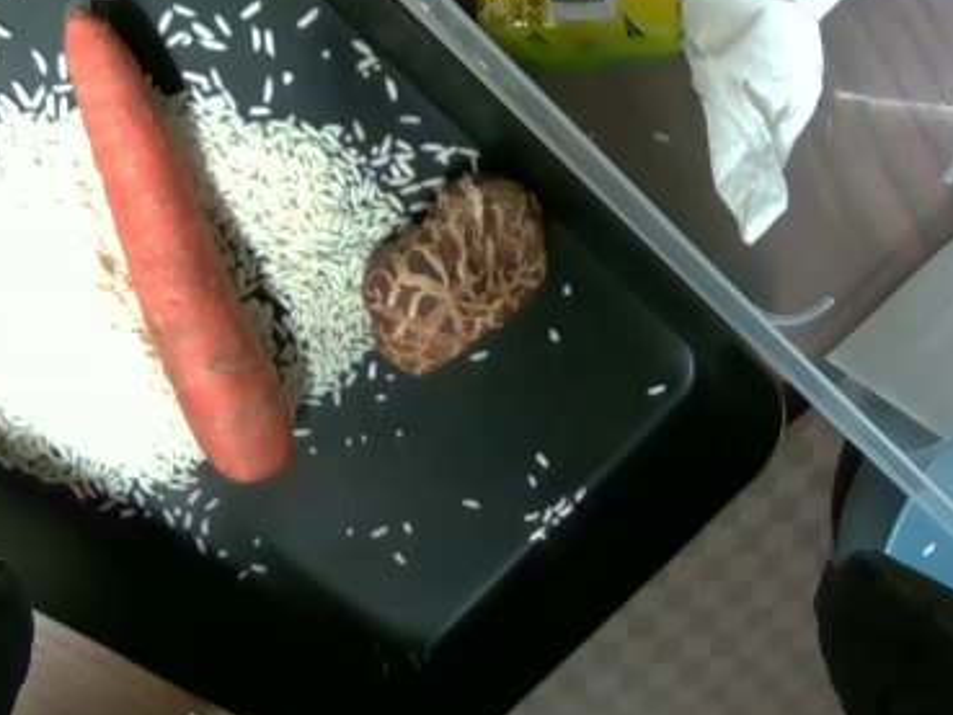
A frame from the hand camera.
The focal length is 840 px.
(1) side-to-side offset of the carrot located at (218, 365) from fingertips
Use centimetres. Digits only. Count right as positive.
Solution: -6
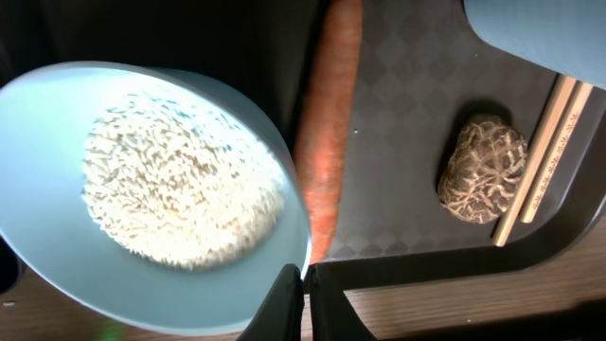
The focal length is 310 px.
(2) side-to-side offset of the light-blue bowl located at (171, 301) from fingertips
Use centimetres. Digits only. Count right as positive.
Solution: -6
